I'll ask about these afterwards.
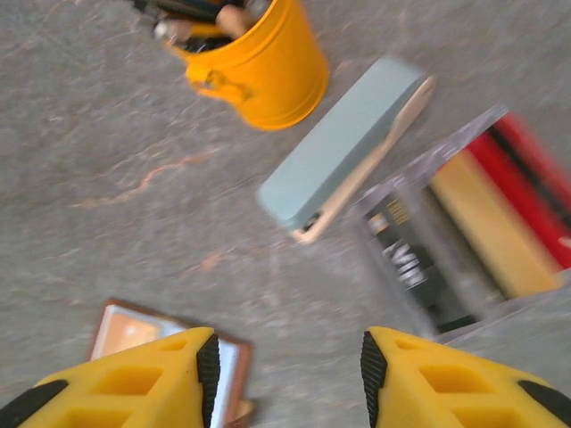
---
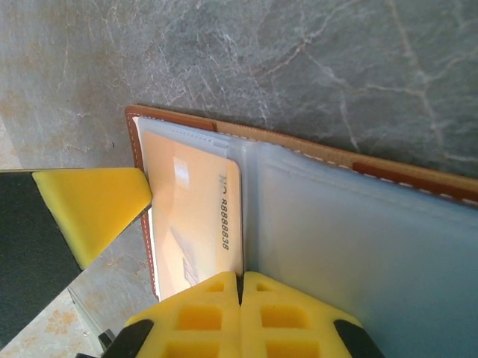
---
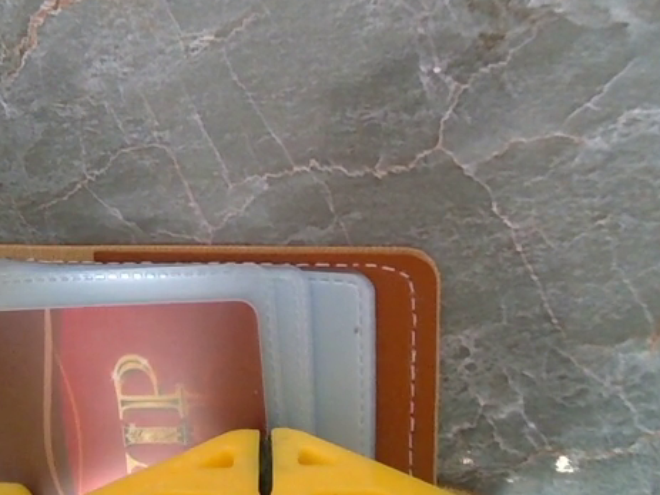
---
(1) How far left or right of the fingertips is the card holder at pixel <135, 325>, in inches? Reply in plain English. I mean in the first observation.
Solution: Should be 5.4 in left.
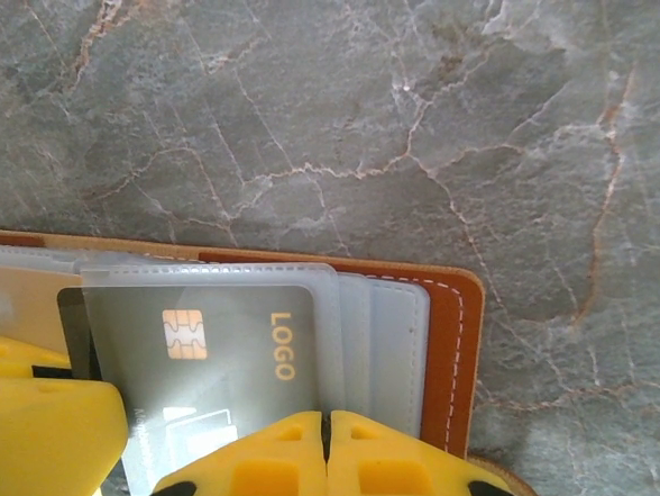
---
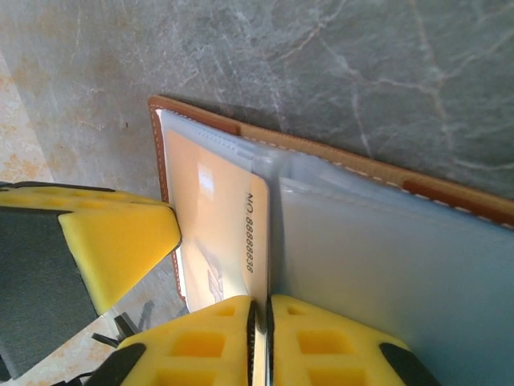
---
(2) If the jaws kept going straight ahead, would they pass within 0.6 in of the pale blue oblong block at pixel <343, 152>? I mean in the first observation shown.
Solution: No.
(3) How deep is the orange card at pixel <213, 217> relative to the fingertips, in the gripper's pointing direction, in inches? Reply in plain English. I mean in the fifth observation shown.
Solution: It's 0.6 in.
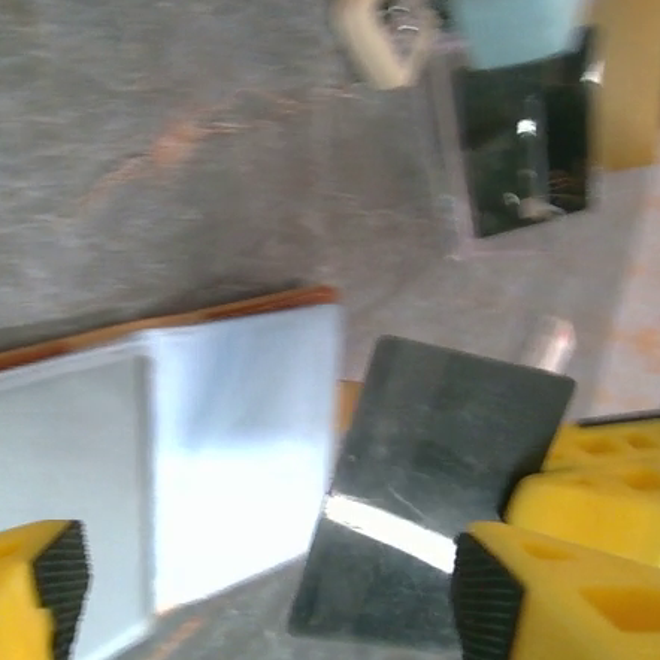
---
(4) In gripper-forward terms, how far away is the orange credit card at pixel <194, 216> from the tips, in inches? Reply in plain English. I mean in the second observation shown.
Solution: The orange credit card at pixel <194, 216>: 0.7 in.
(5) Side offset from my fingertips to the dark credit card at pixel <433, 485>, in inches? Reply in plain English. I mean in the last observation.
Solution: Best guess: 1.6 in right.
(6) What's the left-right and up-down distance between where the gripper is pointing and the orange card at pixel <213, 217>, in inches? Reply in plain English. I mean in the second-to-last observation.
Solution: Jog 0.6 in left and 0.9 in up.
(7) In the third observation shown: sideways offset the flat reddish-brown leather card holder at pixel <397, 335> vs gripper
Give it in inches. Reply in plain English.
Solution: Just about 0.8 in right.
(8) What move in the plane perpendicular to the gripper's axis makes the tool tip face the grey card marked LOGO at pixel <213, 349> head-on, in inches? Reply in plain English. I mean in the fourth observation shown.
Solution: Slide 1.0 in left and 0.7 in up.
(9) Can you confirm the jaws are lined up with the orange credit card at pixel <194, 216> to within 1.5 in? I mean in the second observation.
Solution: Yes.
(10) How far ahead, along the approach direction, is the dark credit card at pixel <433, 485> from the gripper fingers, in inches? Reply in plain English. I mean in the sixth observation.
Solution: 1.8 in ahead.
